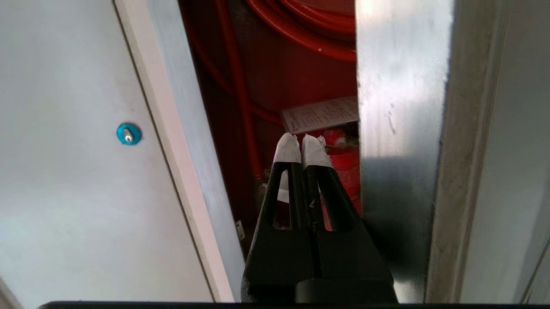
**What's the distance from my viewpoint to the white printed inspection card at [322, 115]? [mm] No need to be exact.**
I'd say 486 mm.

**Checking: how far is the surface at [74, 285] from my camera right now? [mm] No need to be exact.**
The depth is 732 mm.

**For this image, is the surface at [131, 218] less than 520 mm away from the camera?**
no

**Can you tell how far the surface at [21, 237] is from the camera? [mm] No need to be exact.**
It's about 640 mm away.

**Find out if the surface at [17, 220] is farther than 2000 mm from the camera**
no

